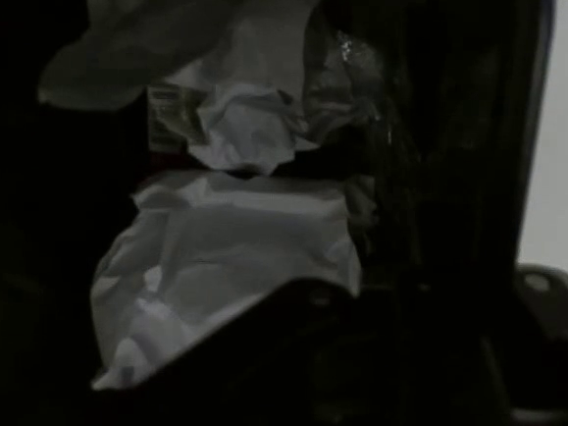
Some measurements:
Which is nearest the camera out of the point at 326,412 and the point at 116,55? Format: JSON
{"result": "point at 326,412"}

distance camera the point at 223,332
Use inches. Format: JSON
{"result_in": 4.4}

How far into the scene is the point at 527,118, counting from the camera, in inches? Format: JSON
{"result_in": 4.5}

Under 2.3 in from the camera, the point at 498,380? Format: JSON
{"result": false}

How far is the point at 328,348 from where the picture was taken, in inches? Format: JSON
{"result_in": 4.5}

